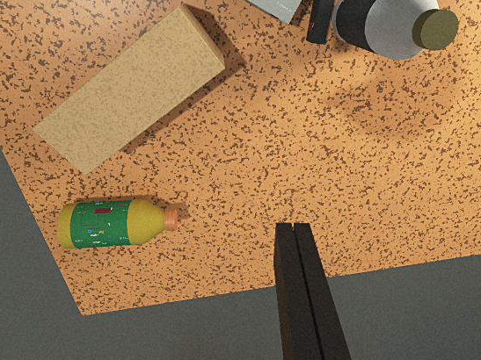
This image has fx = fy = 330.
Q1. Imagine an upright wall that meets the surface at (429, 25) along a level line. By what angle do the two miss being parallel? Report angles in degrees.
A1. 89

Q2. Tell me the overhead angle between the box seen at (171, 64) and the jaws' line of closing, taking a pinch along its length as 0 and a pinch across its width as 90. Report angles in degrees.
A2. 37

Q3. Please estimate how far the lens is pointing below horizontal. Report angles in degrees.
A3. 59

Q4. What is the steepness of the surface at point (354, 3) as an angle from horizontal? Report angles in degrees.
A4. 90

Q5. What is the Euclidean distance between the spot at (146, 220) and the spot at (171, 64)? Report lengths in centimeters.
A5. 22.1

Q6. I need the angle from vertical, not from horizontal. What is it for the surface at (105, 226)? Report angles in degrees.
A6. 61

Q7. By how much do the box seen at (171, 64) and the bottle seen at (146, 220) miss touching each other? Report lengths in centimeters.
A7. 7.6

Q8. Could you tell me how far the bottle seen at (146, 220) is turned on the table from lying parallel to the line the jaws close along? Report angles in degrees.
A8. 1

